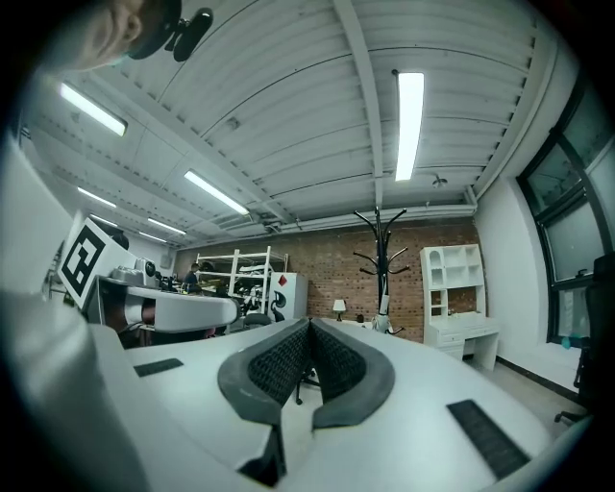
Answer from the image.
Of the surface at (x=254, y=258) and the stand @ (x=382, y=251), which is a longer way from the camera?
The surface at (x=254, y=258)

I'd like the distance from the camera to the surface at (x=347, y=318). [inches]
Around 94.1 in

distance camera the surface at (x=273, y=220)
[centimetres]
Around 316.9 cm

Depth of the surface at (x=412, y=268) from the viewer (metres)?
Around 2.149 m

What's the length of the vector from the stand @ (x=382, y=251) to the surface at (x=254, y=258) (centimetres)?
Around 278.4 cm

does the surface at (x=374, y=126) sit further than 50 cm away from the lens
Yes

